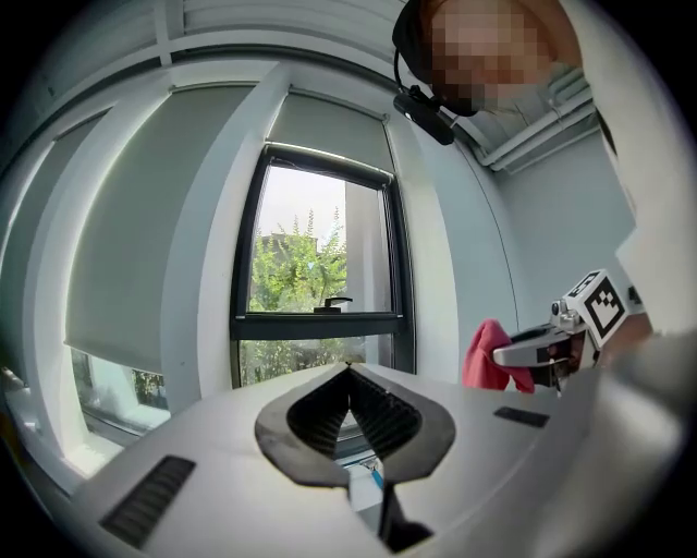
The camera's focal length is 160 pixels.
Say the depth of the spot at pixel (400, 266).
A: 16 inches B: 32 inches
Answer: B: 32 inches
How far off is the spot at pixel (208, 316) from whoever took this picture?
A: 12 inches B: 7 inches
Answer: A: 12 inches
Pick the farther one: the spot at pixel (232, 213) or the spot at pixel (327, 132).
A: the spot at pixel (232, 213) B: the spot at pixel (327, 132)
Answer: B: the spot at pixel (327, 132)
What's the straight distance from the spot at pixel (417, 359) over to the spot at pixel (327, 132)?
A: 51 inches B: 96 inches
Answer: A: 51 inches
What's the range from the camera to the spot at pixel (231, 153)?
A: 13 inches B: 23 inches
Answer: A: 13 inches
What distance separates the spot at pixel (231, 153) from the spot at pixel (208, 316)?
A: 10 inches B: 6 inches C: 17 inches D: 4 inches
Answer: C: 17 inches
